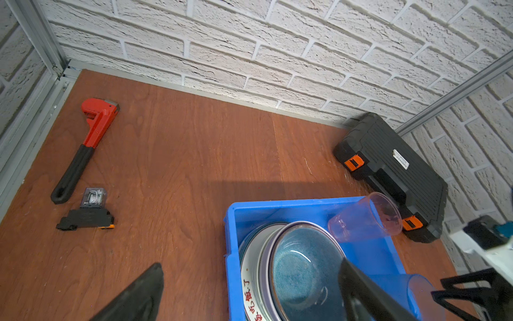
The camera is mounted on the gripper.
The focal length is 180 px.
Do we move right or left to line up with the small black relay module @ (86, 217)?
left
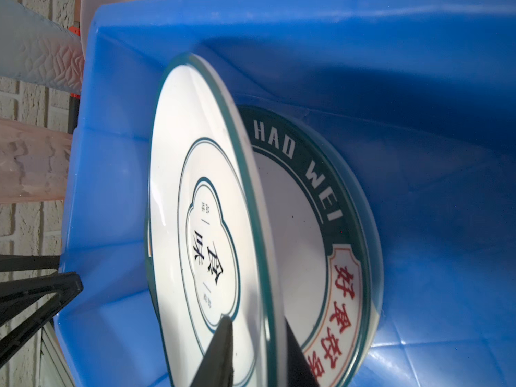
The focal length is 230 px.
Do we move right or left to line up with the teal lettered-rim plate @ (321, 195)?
right
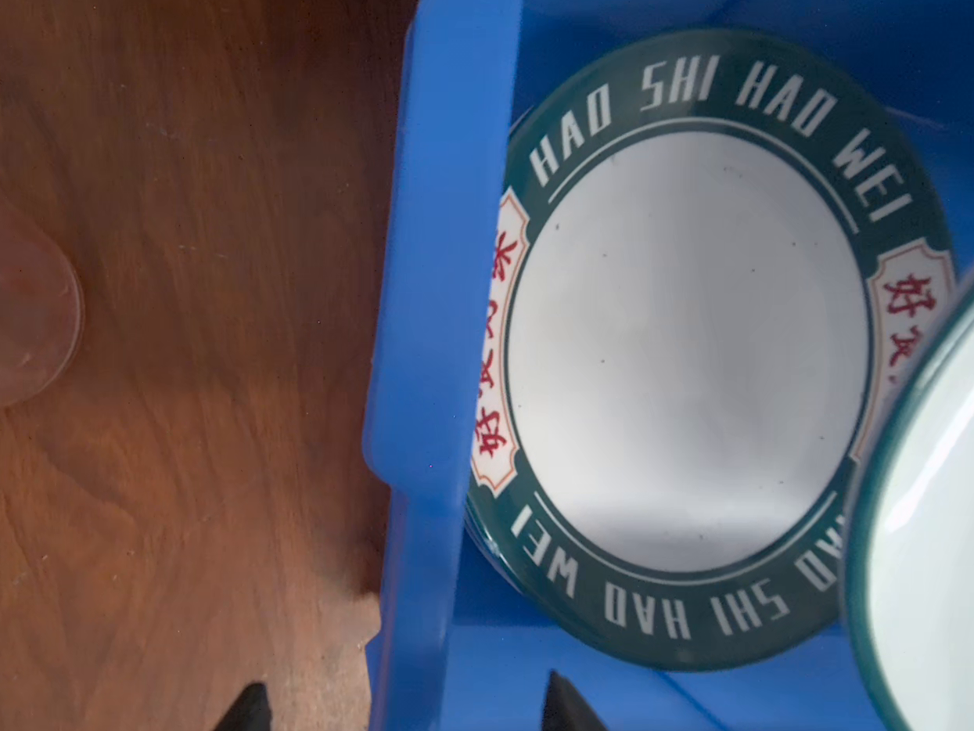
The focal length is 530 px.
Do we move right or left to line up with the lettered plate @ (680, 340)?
right
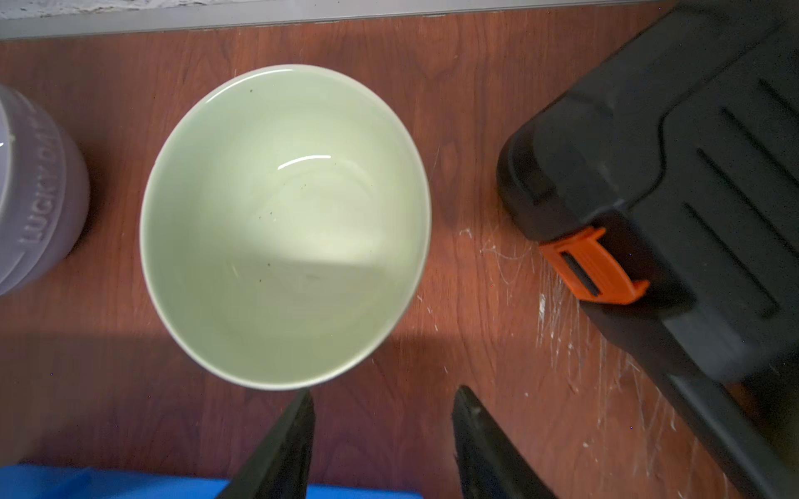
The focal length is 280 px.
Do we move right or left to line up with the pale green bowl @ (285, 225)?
left
